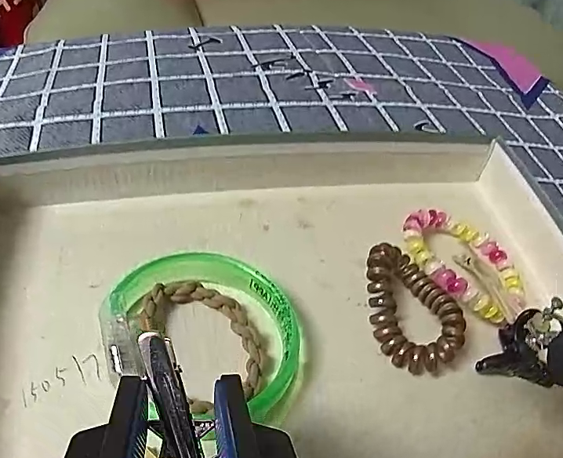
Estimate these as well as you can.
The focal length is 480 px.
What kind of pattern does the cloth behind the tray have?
It has a grid of pale lines on a dark grey-blue background, with some small dark marks scattered on it.
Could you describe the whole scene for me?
A shallow cream-colored tray sits on a checked cloth, with a plain olive-beige surface behind it. On the left is a clear green ring with a brown braided band inside it, and on the right are a brown coiled band, a pink and yellow beaded loop and a dark ornamented item. The dark jaws of a gripper come in from the bottom, near the green ring.
How far back is the cream tray located at (239, 176) relative to the spot at (511, 402), as seen by the camera? Spell it out.
Six centimetres
what is distance between the spot at (158, 230) and the cream tray located at (239, 176)
Spell it out.
Five centimetres
how far past the spot at (133, 423) is the spot at (28, 4), depth-wise
Spell it out.
Fifty-seven centimetres
What's the distance from my viewpoint to the point located at (177, 410)? Spell it out.
Eleven centimetres
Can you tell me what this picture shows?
It shows a gripper reaching into a shallow, pale tray that holds several bracelets and hair accessories.
